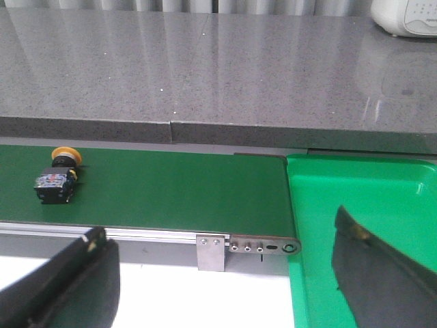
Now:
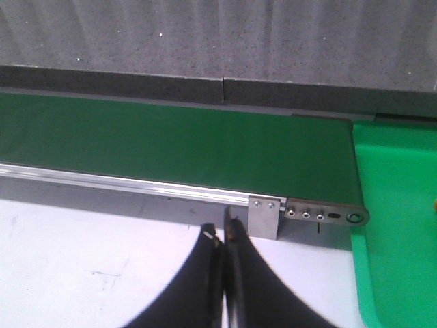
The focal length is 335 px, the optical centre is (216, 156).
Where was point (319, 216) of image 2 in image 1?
[259, 248]
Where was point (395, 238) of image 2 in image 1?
[327, 262]
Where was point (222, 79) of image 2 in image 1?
[169, 122]
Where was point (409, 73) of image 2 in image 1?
[333, 112]
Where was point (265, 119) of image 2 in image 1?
[210, 159]
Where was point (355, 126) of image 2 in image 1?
[290, 160]
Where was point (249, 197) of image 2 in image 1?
[196, 236]
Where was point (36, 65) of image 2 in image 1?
out of view
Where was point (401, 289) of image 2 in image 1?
[333, 309]
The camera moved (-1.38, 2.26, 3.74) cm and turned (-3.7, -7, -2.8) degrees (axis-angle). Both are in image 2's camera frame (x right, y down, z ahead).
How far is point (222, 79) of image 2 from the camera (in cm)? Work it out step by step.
Match in image 1: (169, 122)
Lens distortion: small
With the camera's turn undone = (169, 122) rotated by (3.7, 7, 2.8) degrees = (212, 99)
Shift in y = 99 - 79 = 20 px
Pixels from centre = 99 - 156 = -57 px
Depth = (focal length * move down - pixels from centre * move ahead) / shift = (335 * 2.26 - (-57) * 3.74) / 20 = (757.1 - (-213.18)) / 20 = 970.28 / 20 = 48.5 cm
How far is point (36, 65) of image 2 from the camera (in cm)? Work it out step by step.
Match in image 1: out of view, so can't triangulate
Depth: about 54.4 cm
